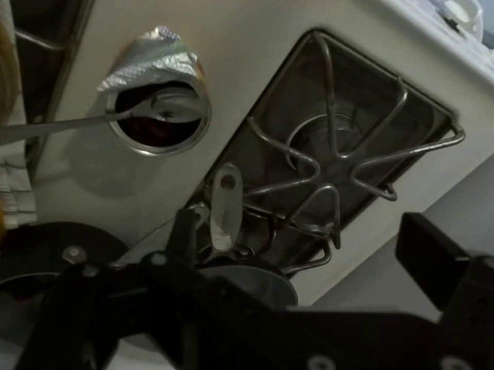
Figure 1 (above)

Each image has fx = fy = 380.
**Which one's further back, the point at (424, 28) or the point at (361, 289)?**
The point at (361, 289).

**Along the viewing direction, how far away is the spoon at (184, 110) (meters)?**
0.307 m.

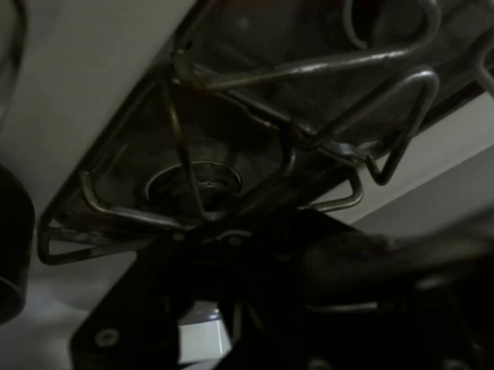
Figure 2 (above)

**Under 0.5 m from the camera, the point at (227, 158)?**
Yes.

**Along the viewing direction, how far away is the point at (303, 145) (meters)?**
0.262 m.

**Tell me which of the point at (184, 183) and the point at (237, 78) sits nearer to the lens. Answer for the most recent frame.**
The point at (237, 78).

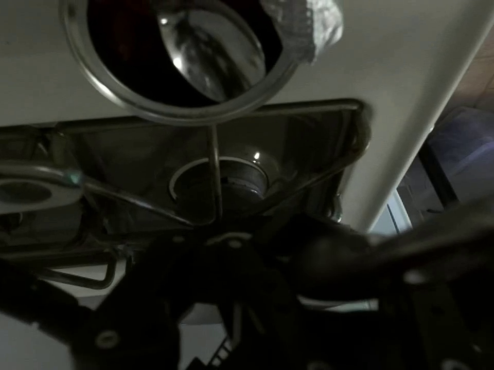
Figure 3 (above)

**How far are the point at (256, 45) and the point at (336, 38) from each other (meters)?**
0.029 m.

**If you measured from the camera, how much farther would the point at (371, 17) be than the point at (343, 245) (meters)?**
0.076 m.

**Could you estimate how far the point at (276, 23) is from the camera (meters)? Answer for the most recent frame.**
0.132 m.

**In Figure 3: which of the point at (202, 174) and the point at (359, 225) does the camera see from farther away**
The point at (359, 225).

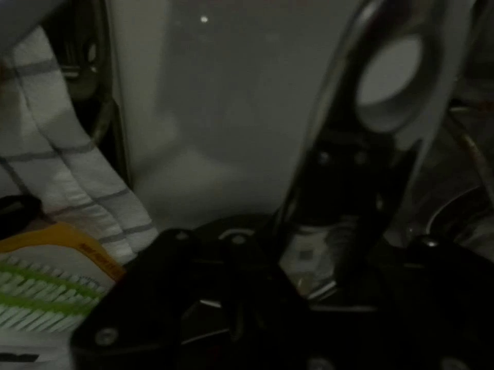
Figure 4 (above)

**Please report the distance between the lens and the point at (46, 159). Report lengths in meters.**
0.162 m.

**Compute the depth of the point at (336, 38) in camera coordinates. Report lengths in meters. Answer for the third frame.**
0.141 m.

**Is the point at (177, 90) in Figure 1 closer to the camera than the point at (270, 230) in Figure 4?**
No.

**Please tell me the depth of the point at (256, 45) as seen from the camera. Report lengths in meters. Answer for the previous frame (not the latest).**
0.142 m.

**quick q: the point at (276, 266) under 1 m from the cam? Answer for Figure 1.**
Yes.

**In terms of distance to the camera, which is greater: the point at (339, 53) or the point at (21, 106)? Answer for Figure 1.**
The point at (339, 53).

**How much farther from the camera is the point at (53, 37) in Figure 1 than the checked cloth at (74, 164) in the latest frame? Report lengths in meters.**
0.141 m.

